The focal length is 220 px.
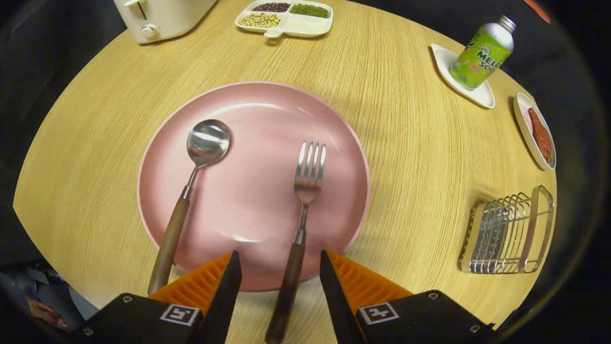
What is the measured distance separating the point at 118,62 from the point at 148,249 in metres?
0.386

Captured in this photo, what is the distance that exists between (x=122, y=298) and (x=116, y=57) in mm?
478

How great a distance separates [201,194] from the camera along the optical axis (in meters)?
0.193

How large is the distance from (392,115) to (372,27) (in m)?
0.250

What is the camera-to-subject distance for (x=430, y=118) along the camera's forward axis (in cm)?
25.9

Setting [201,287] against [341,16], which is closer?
[201,287]

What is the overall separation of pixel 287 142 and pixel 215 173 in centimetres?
7.8

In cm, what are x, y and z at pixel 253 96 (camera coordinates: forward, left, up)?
(22.0, 5.4, 9.3)

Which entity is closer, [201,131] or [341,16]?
[201,131]

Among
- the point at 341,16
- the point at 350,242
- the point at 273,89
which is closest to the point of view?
the point at 350,242

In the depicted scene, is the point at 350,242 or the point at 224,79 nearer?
the point at 350,242

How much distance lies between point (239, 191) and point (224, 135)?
2.61 inches

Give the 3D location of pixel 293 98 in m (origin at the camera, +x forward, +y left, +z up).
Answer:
(0.220, 0.011, 0.087)

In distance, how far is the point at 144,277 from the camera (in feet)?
0.526

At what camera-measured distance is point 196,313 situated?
63mm

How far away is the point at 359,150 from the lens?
0.656 feet

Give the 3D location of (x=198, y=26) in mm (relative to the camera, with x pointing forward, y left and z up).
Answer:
(293, 192, 316)

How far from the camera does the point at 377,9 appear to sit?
372 millimetres

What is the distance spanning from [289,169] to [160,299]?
165 millimetres

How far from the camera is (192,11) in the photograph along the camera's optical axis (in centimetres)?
24.5

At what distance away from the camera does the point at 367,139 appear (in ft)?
0.779

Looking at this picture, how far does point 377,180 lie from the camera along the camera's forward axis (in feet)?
0.731

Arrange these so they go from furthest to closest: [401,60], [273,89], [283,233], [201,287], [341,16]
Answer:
1. [341,16]
2. [401,60]
3. [273,89]
4. [283,233]
5. [201,287]
